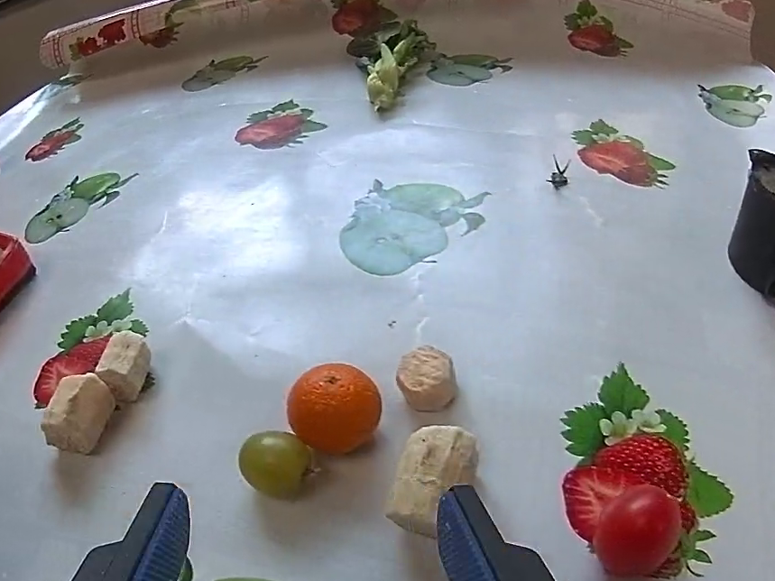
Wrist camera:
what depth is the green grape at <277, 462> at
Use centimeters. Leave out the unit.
20.0

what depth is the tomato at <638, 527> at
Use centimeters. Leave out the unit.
14.9

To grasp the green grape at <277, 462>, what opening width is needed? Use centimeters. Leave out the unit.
2.6

